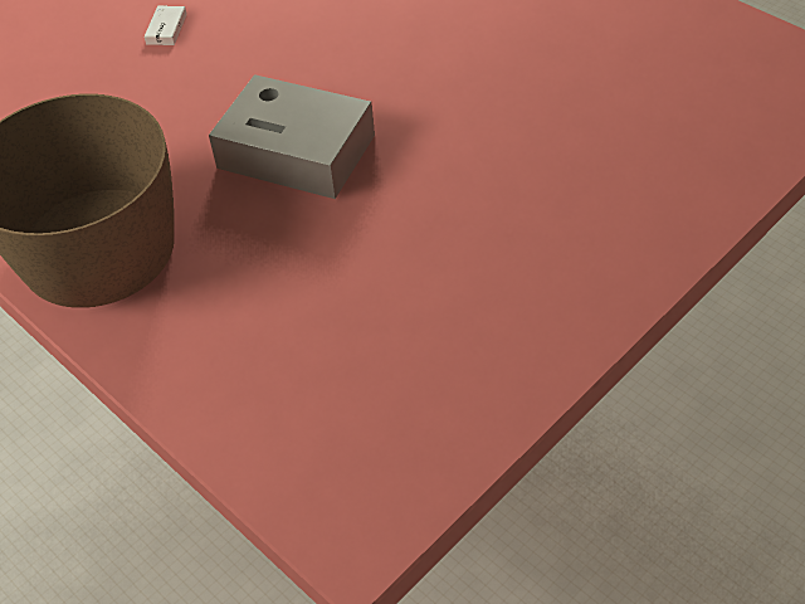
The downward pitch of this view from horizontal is 50 degrees.
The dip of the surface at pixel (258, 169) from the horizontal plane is 90 degrees.
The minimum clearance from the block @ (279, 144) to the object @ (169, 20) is 6 inches.
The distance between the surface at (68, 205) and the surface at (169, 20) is 10 inches.
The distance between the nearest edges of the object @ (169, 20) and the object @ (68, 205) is 8 inches.
